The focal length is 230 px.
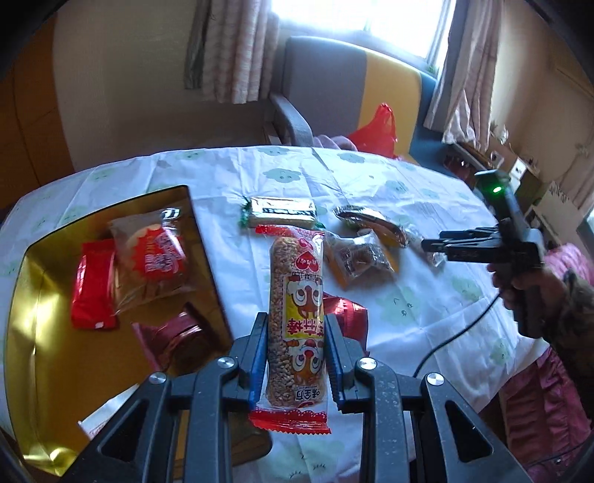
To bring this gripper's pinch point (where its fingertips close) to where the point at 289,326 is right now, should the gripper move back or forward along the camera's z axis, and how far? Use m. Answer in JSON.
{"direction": "back", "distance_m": 0.028}

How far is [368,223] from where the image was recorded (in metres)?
0.30

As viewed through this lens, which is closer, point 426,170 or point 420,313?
point 420,313

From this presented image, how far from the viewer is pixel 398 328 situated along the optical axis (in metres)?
0.23

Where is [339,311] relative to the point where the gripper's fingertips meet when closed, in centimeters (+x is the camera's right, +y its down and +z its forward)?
(4.1, 1.4, 7.6)

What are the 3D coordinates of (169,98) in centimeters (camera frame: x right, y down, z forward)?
(-70.2, -89.7, 89.0)

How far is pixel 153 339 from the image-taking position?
14.9 cm

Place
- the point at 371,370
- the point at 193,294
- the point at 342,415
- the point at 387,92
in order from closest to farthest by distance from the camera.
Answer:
the point at 371,370
the point at 342,415
the point at 193,294
the point at 387,92

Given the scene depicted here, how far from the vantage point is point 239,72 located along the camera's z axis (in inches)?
27.29

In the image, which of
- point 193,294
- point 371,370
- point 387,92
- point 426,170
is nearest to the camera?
point 371,370

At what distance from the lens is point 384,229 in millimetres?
294

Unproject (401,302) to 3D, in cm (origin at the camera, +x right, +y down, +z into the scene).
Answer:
(13.0, 5.3, 25.3)

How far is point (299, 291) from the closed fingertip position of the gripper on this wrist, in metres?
0.03

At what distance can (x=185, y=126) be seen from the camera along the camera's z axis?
3.459ft

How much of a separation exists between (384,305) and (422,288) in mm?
74

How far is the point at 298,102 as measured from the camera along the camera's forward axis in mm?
867

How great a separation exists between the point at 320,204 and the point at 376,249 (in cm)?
12.4

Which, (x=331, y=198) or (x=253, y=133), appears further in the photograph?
(x=253, y=133)

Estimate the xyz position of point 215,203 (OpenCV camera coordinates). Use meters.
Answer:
(-0.113, -0.078, 0.303)

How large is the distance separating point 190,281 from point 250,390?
0.15m

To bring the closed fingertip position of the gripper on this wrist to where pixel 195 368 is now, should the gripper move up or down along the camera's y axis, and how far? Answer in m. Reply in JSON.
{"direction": "down", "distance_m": 0.056}

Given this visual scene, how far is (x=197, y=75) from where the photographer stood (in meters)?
0.81

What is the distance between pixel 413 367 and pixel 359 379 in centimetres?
17.5

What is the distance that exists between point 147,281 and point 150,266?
14mm

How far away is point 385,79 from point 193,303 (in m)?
1.27

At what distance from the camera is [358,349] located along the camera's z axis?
0.292 ft

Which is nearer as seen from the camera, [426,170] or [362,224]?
[362,224]
